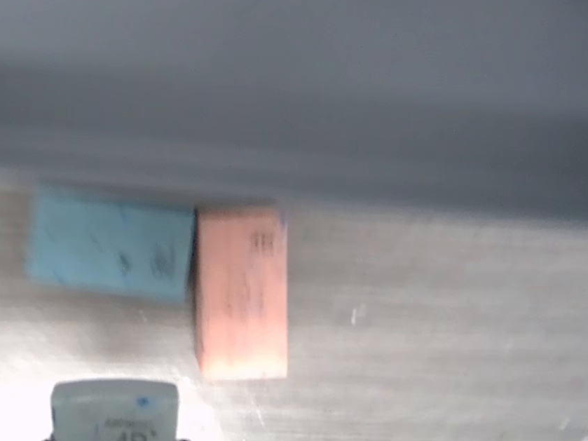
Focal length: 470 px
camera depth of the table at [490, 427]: 18 centimeters
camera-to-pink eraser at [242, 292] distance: 13 centimeters
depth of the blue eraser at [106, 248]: 12 centimeters
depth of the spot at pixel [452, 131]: 16 centimeters
